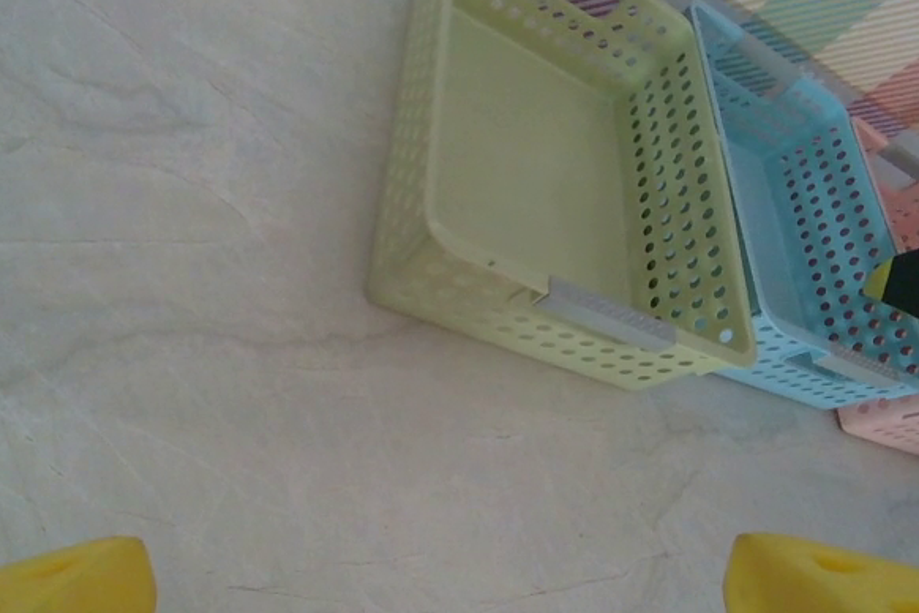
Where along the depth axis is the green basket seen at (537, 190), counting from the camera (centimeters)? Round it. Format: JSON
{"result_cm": 42}

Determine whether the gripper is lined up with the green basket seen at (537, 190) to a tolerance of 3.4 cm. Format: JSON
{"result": false}

